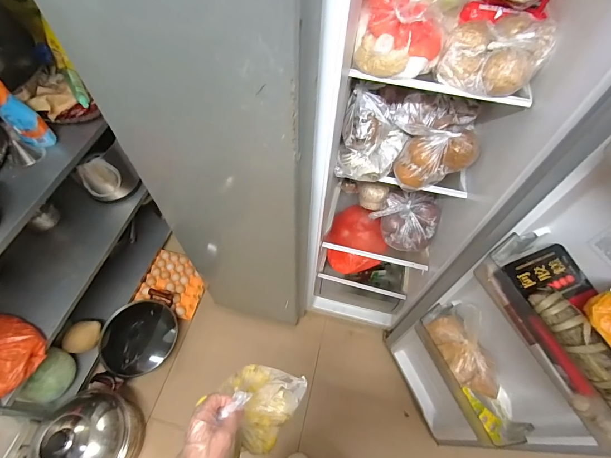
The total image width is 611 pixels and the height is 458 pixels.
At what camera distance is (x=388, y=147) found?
0.813 metres

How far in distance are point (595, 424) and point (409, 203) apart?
2.241 feet

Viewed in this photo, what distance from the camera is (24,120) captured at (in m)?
0.986

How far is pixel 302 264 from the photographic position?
1.004 meters

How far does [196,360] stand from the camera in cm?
144.5

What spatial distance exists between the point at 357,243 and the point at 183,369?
3.121 feet

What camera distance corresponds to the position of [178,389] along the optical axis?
1392mm

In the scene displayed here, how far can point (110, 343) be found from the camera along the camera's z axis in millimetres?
1388

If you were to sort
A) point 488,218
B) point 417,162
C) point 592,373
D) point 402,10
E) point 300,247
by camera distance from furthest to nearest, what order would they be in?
point 300,247
point 417,162
point 488,218
point 402,10
point 592,373

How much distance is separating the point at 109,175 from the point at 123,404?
858 mm

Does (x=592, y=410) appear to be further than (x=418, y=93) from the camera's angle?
No

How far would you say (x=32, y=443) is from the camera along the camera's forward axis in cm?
105.0

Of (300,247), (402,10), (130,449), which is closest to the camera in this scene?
(402,10)

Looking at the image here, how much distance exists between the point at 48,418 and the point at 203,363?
21.37 inches

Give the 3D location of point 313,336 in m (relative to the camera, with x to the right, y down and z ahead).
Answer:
(0.037, 0.493, 1.490)

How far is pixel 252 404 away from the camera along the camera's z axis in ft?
1.676

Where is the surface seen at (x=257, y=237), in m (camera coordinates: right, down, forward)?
(-0.219, 0.037, 1.493)

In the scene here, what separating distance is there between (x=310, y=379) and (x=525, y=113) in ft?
4.122

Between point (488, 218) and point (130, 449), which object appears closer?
point (488, 218)

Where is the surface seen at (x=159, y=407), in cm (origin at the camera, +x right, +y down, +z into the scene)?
(-61.1, 74.4, 135.4)

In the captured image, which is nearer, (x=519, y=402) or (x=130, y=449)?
(x=519, y=402)

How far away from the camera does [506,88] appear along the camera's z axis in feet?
1.869

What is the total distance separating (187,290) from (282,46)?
1382 millimetres
